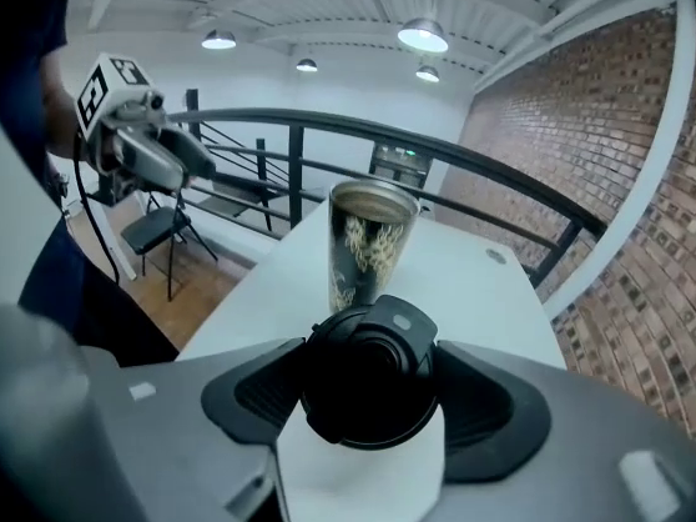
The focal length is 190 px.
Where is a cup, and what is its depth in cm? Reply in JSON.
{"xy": [371, 215], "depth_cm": 14.6}
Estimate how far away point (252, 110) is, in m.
0.714
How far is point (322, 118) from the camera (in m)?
0.664
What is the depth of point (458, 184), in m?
3.510
